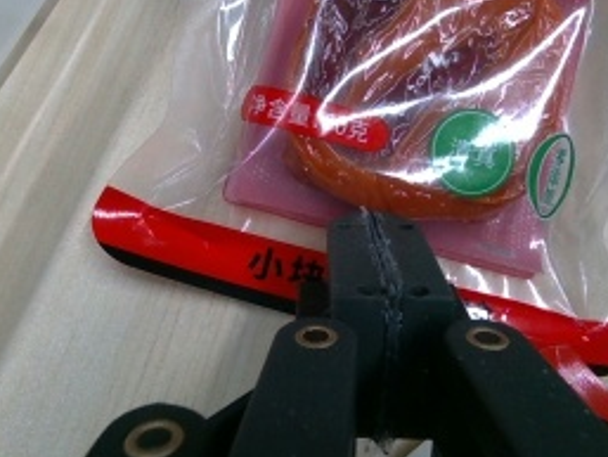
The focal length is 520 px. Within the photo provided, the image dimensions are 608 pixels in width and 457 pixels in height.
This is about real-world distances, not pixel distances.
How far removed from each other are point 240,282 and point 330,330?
1.52 inches

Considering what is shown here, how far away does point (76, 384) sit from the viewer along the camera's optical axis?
10.1 cm

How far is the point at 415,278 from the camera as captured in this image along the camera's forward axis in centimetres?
7.6

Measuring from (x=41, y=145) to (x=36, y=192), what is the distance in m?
0.01

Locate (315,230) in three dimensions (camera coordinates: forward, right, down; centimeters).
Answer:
(9.7, 0.2, 0.0)

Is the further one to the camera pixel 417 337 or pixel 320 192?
pixel 320 192

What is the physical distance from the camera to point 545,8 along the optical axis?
3.83 inches

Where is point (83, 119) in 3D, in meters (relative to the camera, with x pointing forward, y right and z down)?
(0.122, -0.051, -0.026)

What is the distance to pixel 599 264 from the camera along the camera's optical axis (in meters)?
0.12

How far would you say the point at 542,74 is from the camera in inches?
3.72

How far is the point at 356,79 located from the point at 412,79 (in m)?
0.01

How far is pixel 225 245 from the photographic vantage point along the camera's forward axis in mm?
100

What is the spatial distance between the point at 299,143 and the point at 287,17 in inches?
1.02

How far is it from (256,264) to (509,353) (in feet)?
0.16

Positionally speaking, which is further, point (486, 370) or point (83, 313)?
point (83, 313)

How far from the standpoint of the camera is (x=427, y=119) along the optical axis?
0.09 meters

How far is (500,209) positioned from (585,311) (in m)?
0.04

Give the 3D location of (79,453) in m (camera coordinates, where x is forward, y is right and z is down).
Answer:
(0.097, -0.042, 0.042)

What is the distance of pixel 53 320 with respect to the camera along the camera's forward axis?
0.345 ft

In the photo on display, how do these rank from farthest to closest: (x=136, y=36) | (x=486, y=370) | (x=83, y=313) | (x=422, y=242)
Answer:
(x=136, y=36)
(x=83, y=313)
(x=422, y=242)
(x=486, y=370)

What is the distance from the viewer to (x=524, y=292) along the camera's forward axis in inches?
3.86

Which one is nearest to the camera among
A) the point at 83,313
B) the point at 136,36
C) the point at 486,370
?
the point at 486,370

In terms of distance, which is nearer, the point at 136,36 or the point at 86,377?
the point at 86,377
